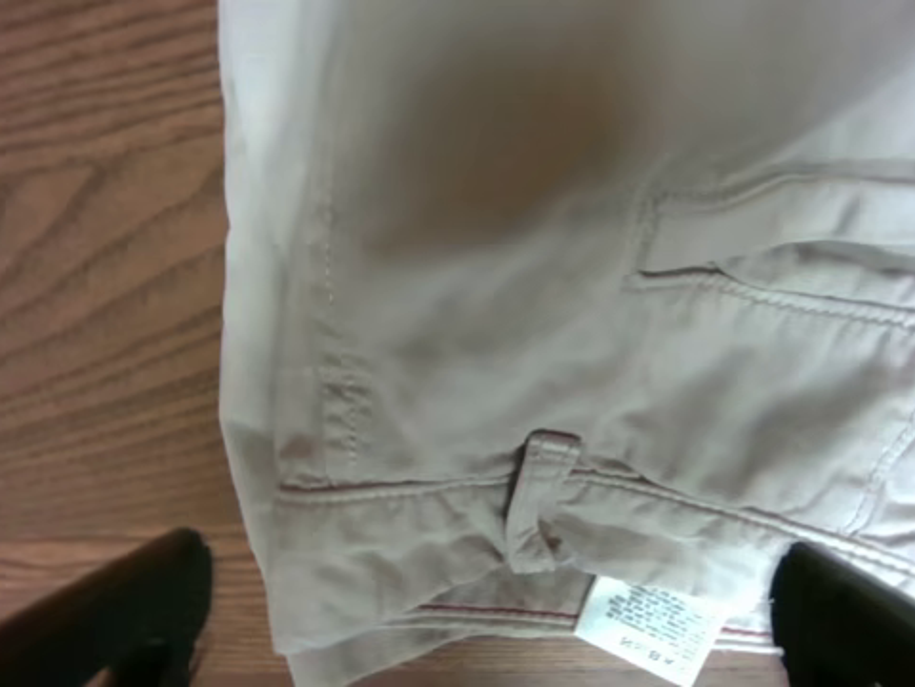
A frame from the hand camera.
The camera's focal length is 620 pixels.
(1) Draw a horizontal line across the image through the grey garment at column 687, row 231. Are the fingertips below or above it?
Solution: below
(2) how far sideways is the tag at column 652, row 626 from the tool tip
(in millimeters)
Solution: 51 mm to the right
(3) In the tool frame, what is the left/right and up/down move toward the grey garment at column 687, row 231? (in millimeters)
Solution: 47 mm to the right / 31 mm up
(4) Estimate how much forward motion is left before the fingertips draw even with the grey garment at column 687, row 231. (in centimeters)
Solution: 7.5 cm
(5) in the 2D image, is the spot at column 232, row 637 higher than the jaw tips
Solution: no
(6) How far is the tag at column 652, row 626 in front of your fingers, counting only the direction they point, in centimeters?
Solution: 6.8 cm
